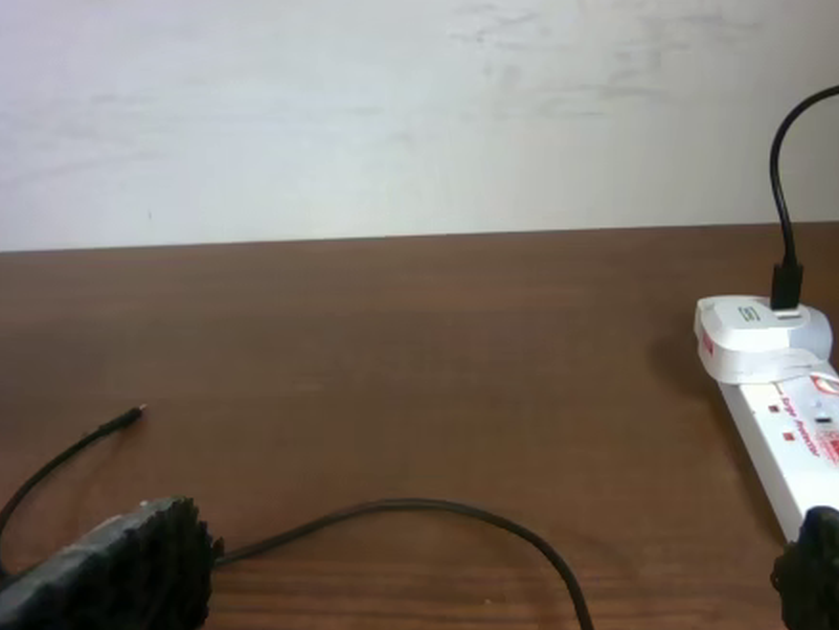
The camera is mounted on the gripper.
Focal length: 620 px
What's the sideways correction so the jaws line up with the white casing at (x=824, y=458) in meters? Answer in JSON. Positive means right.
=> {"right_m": 0.158}
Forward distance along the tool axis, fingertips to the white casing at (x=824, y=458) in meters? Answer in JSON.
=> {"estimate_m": 0.176}
